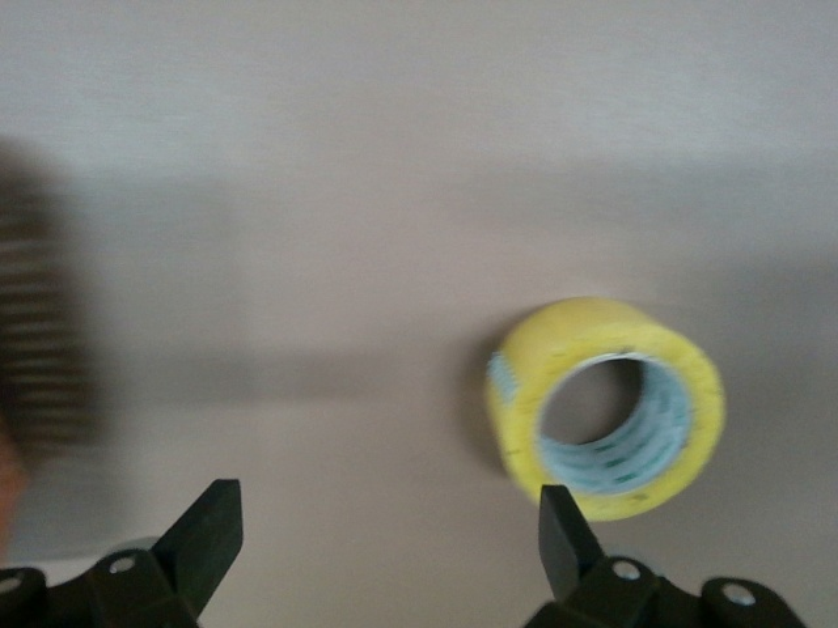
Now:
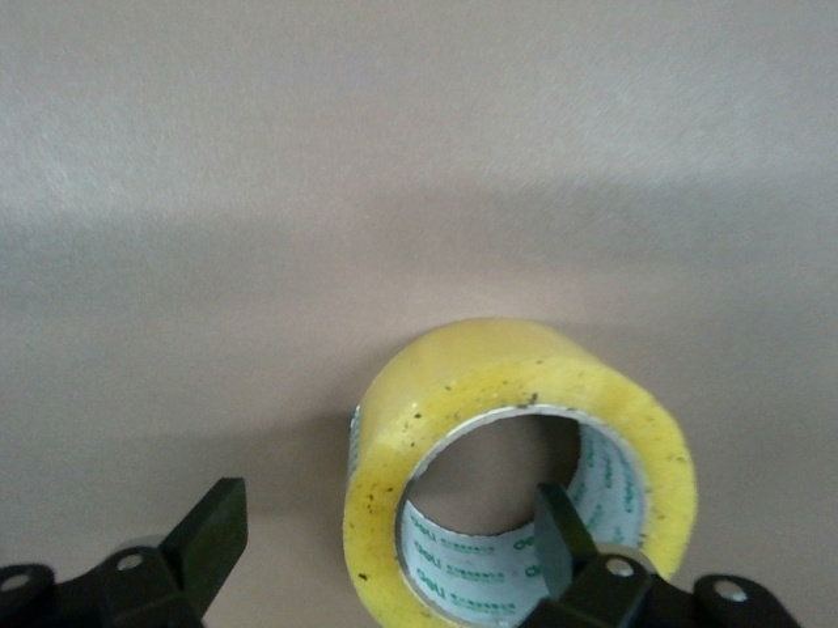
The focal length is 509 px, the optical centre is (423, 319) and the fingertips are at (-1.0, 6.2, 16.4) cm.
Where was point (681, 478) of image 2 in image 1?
[715, 403]
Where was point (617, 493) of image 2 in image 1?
[669, 415]
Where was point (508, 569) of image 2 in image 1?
[593, 463]
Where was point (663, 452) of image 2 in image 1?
[704, 387]
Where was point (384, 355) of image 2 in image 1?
[513, 318]
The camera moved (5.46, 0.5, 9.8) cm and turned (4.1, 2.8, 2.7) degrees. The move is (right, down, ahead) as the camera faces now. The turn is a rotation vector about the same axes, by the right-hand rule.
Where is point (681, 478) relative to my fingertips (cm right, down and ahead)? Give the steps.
Same point in image 1: (715, 403)
Lens distortion: small
With the camera's turn undone = (715, 403) rotated by (-4.1, -2.8, -2.7) degrees = (691, 425)
Parallax in y = 425 - 478 = -53 px
Pixels from centre = 425 - 319 = 106 px
Depth = (focal length * move down - pixels from centre * move ahead) / parallax = (509 * 0.5 - 106 * 9.8) / (-53) = (254.5 - 1038.8) / (-53) = -784.3 / (-53) = 14.8 cm
Right of the camera = (x - centre x) * depth / focal length = (681 - 423) * 14.8 / 509 = 7.5 cm
Down from the camera = (y - centre y) * depth / focal length = (478 - 319) * 14.8 / 509 = 4.6 cm
From the fingertips = (right, down, depth) - fingertips = (7.5, 4.6, 14.8) - (-1.0, 6.2, 16.4) = (8.5, -1.6, -1.6) cm
Between the fingers? no
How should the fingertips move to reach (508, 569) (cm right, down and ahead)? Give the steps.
Same point in image 1: (593, 463)
Lens distortion: small
With the camera's turn undone = (593, 463) rotated by (-4.1, -2.8, -2.7) degrees = (577, 493)
Parallax in y = 493 - 569 = -76 px
Pixels from centre = 493 - 319 = 174 px
Depth = (focal length * move down - pixels from centre * move ahead) / parallax = (509 * 0.5 - 174 * 9.8) / (-76) = (254.5 - 1705.2) / (-76) = -1450.7 / (-76) = 19.1 cm
Right of the camera = (x - centre x) * depth / focal length = (508 - 423) * 19.1 / 509 = 3.2 cm
Down from the camera = (y - centre y) * depth / focal length = (569 - 319) * 19.1 / 509 = 9.4 cm
From the fingertips = (right, down, depth) - fingertips = (3.2, 9.4, 19.1) - (-1.0, 6.2, 16.4) = (4.2, 3.2, 2.7) cm
Between the fingers? no
